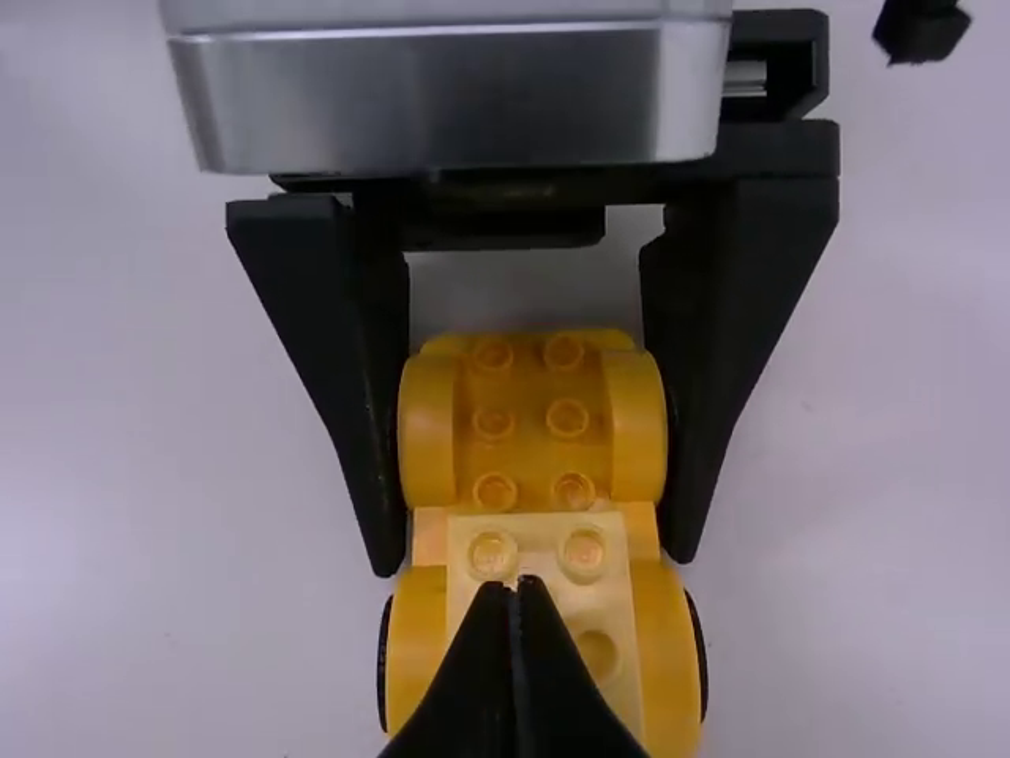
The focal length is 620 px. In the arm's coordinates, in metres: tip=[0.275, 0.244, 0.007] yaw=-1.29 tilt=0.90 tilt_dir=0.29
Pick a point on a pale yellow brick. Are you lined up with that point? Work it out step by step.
Pale yellow brick: pixel (616, 555)
Where the gripper would land, going straight down: (516, 635)
Error right in the picture: about 0.019 m
Error up in the picture: about 0.012 m
Picture right, in the arm's axes = (cos(yaw), sin(yaw)) = (cos(-1.29), sin(-1.29)) = (0.277, -0.961)
Picture up, in the arm's axes = (-sin(yaw), cos(yaw)) = (0.961, 0.277)
Move = error right * picture right + error up * picture up = 0.019 * (0.277, -0.961) + 0.012 * (0.961, 0.277) = (0.017, -0.015) m
New position = tip + move = (0.275, 0.244) + (0.017, -0.015) = (0.292, 0.229) m
Length of the move = sqrt(0.017^2 + (-0.015)^2) = 0.023 m
Lined up (within 0.02 m)? 0.023 >= 0.02, so no
